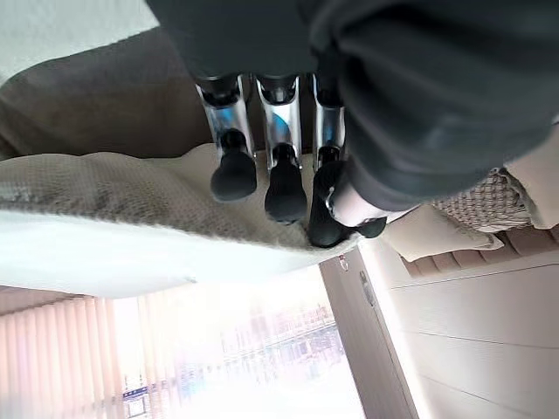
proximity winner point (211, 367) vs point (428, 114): point (428, 114)
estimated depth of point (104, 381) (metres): 1.4
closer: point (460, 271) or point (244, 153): point (244, 153)
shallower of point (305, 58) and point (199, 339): point (305, 58)
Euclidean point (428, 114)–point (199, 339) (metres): 1.8
